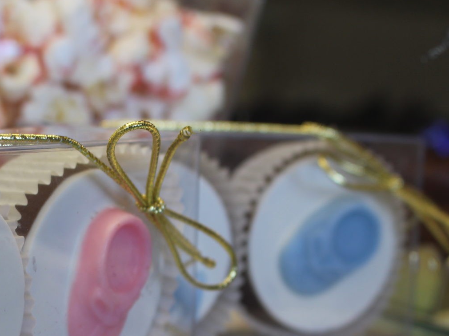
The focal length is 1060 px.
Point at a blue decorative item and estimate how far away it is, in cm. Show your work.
Position in the image: (329, 246)
Opposite edges: (286, 284), (371, 210)
Span in the image = sqrt((371 - 286)^2 + (284 - 210)^2) = 113 px
Real span ≈ 3.2 cm
Distance from the camera = focal length * real span / span in the image = 1060 * 3.2 / 113 = 30.0 cm
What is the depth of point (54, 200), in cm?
22.4
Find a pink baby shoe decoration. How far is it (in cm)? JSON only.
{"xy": [107, 280], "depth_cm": 23.2}
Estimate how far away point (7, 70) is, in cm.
34.5
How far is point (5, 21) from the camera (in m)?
0.347
